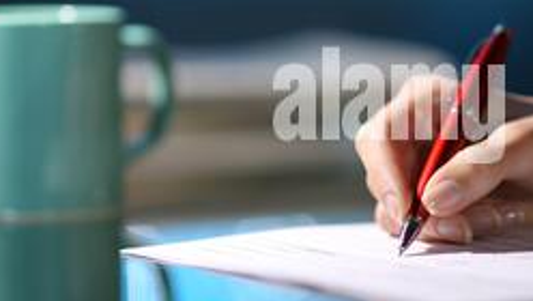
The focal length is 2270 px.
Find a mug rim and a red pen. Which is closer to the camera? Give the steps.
Mug rim: pixel (29, 13), depth ≈ 104.5 cm
Red pen: pixel (454, 127), depth ≈ 93.6 cm
Compare the depths: 93.6 < 104.5
Answer: red pen
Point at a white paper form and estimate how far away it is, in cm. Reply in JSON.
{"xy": [480, 267], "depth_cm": 87.2}
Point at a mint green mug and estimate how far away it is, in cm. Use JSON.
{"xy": [39, 108], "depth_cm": 101.0}
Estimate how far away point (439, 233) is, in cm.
93.2
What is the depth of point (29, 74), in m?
1.010
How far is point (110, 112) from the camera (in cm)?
103.6
